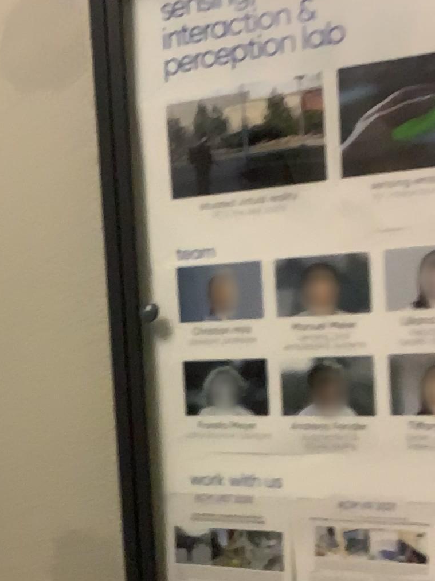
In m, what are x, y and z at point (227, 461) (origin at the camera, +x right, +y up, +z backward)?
(0.02, -0.26, -1.41)

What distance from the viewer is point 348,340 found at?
4.39ft

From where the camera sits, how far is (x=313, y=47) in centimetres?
135

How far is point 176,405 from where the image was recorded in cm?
143

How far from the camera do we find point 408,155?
4.27 ft

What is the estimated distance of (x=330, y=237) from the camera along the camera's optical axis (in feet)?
4.41

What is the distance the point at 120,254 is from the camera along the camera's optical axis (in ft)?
4.83

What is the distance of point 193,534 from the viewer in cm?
142

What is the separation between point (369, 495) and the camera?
4.37 ft

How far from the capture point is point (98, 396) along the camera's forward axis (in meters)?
1.49

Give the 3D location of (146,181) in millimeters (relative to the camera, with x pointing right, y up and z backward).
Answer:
(-112, 169, -1450)

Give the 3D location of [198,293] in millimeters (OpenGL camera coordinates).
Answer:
(-31, -5, -1417)
